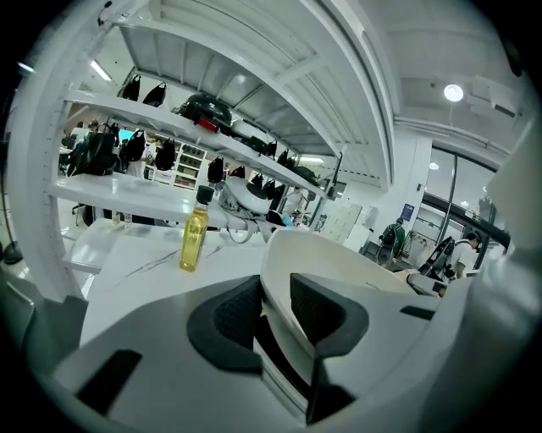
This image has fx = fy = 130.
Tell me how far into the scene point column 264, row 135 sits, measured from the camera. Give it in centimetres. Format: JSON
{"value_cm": 73.3}
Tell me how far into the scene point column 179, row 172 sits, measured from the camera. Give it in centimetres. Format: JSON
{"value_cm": 379.7}
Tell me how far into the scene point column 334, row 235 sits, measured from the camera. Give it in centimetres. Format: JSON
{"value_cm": 362.4}
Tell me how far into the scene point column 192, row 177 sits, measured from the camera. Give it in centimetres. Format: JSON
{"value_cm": 411.0}
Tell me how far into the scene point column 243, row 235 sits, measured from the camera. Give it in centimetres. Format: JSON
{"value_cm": 88.8}
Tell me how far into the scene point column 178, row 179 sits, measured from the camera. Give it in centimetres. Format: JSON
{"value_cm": 383.5}
